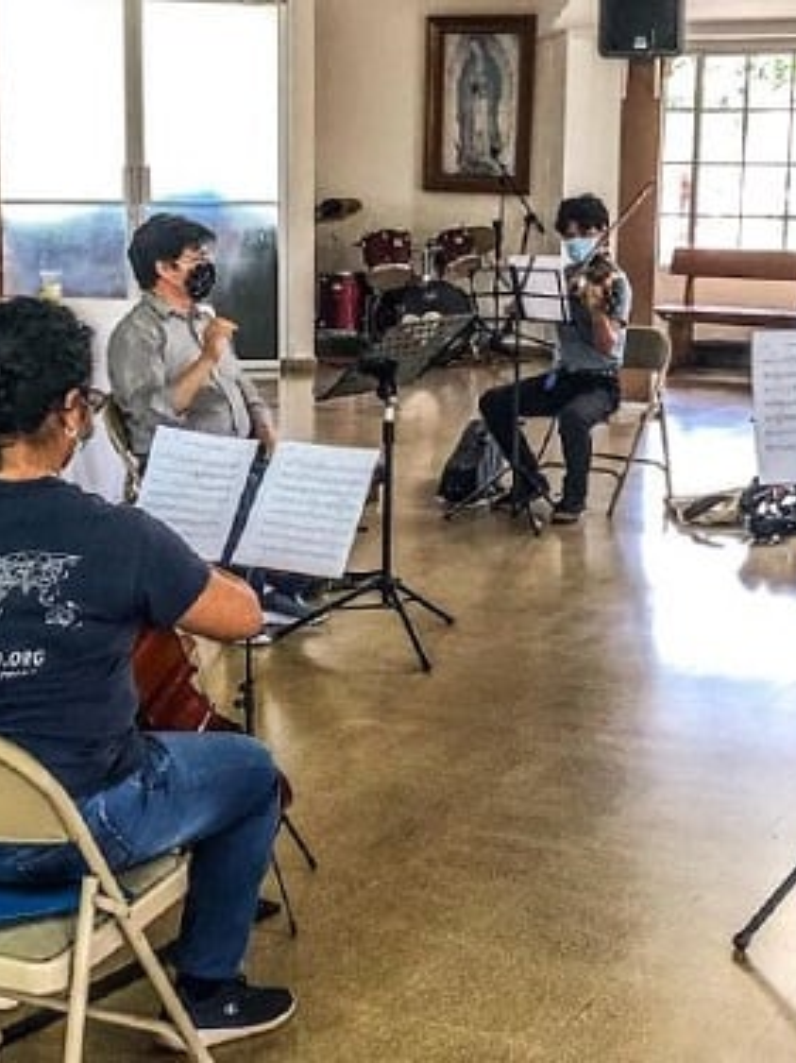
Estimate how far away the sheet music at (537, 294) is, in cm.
705.9
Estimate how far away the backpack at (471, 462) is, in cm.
735.2
